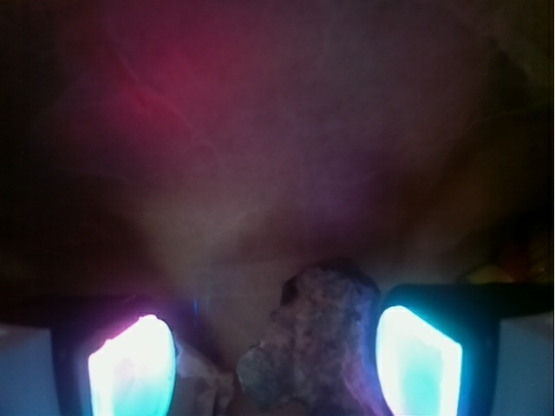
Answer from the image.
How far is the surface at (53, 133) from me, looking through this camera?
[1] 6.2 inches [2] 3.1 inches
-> [2] 3.1 inches
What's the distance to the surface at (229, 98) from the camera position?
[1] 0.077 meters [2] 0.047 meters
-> [1] 0.077 meters
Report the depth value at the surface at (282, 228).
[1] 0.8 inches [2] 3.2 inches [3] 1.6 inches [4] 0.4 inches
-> [2] 3.2 inches
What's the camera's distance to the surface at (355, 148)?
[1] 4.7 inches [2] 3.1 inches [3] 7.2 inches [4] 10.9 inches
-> [2] 3.1 inches
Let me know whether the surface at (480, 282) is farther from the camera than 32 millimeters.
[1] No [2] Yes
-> [2] Yes
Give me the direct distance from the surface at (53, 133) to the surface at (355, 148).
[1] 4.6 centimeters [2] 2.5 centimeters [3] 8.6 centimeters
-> [3] 8.6 centimeters
